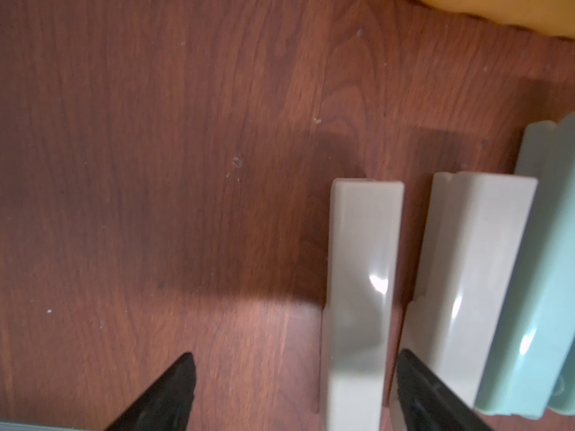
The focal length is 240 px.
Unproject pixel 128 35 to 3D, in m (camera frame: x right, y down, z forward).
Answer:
(-0.074, -0.079, 0.118)

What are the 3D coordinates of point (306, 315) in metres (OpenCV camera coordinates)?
(0.011, 0.054, 0.138)

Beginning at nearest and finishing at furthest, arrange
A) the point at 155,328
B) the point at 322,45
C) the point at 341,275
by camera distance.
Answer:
the point at 341,275
the point at 322,45
the point at 155,328

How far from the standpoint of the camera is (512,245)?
3.80 inches

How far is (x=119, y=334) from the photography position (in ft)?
0.469

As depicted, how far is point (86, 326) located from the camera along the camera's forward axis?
0.143 meters

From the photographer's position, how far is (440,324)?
0.106 m

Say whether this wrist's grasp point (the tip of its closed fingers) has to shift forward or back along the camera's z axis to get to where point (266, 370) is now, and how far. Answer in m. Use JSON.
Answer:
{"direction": "forward", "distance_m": 0.049}

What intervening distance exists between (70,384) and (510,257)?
0.794 ft

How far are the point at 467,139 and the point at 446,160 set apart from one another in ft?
0.046

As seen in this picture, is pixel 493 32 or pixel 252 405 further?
pixel 252 405

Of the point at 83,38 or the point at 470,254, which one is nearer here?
the point at 470,254

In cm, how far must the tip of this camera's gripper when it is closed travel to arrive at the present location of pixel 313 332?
4.7

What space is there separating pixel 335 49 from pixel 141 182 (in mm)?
116

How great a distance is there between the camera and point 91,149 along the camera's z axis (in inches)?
5.00

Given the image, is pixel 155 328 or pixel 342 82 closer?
pixel 342 82

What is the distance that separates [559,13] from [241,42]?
14.8cm

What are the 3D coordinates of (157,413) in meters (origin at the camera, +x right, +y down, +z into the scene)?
(-0.036, 0.051, 0.068)

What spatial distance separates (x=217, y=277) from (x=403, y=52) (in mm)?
144

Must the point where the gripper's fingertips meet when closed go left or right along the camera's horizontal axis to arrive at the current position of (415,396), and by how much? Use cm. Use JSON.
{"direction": "right", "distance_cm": 3.7}

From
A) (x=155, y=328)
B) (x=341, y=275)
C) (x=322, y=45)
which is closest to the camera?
(x=341, y=275)

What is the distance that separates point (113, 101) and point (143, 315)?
0.106 m

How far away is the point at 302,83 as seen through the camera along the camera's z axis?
0.119 m

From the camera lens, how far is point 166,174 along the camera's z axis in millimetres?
128

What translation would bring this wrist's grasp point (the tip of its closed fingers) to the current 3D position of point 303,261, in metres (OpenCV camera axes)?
(0.004, -0.028, 0.038)

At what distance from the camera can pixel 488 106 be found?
0.117 metres

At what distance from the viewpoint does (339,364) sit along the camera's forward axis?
0.335 ft
